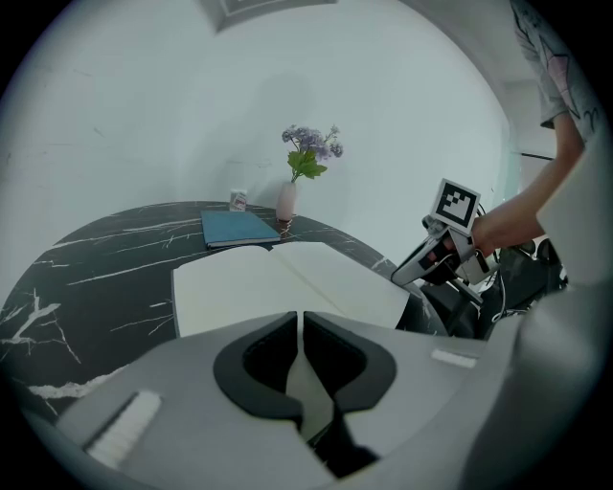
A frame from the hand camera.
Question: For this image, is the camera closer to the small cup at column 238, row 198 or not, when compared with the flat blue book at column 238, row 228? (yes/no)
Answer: no

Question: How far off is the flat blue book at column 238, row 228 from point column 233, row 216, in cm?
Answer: 9.4 centimetres

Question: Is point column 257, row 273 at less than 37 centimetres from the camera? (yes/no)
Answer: yes

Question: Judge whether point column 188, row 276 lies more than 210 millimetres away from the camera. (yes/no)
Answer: no

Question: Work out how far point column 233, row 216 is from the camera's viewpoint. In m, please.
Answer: 0.375 metres

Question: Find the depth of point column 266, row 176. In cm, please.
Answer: 58.4 centimetres

